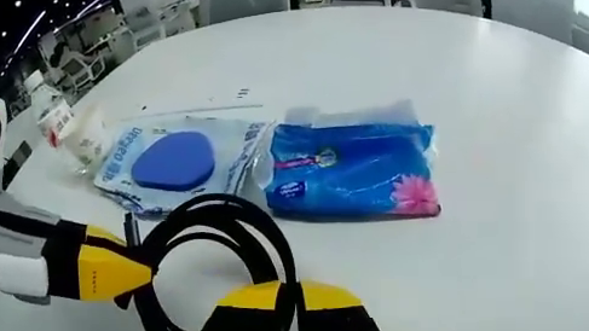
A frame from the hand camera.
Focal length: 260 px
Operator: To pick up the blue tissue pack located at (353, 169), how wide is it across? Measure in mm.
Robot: 67 mm
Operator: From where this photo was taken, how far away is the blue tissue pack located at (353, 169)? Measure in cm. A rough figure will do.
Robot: 18 cm
